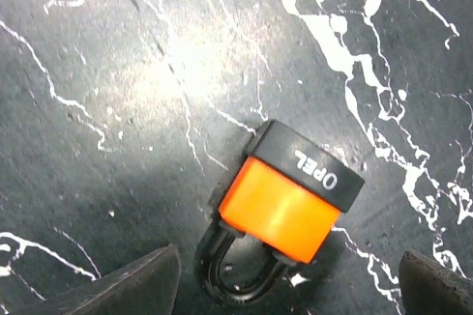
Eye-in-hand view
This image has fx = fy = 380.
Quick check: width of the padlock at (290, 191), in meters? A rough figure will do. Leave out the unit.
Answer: 0.04
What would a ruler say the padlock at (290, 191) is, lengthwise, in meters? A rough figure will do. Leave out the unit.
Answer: 0.07
